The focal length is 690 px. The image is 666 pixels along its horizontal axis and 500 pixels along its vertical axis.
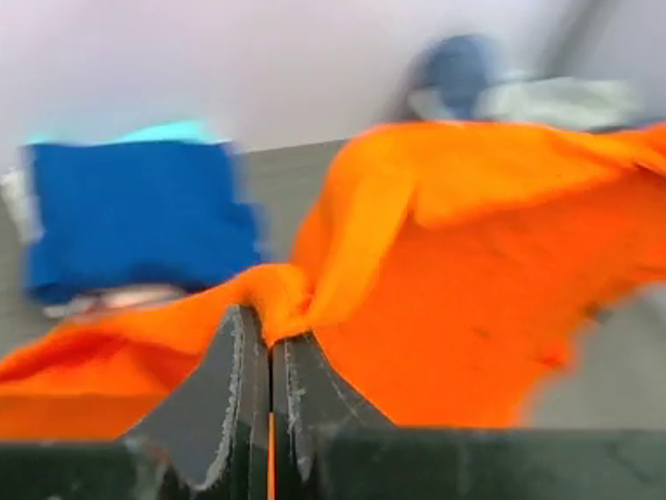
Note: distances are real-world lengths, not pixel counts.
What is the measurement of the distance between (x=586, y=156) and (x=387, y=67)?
2.530 ft

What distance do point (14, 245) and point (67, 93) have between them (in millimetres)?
175

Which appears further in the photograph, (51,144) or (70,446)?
(51,144)

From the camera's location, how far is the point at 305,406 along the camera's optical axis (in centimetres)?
8.9

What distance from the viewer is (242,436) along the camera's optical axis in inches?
3.11

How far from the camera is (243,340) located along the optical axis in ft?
0.384

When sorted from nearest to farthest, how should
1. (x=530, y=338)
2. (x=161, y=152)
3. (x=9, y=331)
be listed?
(x=530, y=338)
(x=9, y=331)
(x=161, y=152)

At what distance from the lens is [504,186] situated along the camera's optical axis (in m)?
0.192

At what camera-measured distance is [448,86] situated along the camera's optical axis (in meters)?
0.926

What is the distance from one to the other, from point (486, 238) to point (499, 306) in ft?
0.070

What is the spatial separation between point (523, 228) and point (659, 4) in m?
0.860

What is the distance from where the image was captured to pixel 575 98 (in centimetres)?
92.0

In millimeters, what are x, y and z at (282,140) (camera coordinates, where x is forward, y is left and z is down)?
(950, 71, -152)

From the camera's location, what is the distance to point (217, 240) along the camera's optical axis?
704mm

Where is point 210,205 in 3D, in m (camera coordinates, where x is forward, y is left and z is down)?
(0.726, 0.131, -0.048)

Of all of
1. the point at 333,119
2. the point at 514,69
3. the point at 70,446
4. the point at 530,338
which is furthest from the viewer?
the point at 514,69

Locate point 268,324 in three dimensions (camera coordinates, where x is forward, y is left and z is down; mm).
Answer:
(127, 12, 14)

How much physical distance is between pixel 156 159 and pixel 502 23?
548 millimetres

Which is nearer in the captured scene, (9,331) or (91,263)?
(91,263)

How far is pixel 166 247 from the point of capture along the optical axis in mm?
655

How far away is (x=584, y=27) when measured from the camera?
1007mm

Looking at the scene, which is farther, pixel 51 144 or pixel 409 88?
pixel 409 88

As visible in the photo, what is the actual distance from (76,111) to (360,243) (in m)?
0.660
